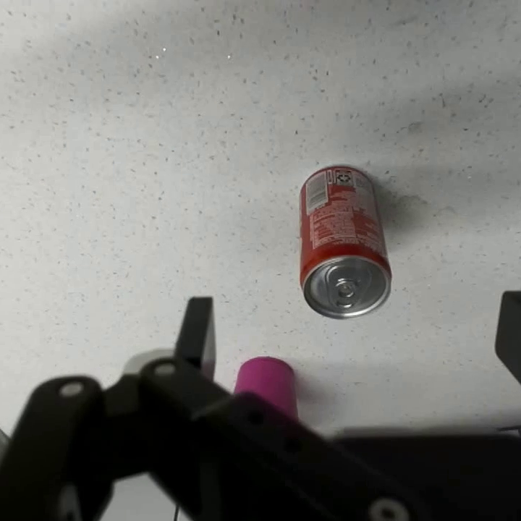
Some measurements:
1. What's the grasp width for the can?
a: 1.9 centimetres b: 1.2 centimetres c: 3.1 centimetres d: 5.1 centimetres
d
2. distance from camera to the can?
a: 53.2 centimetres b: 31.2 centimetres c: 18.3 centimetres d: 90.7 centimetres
b
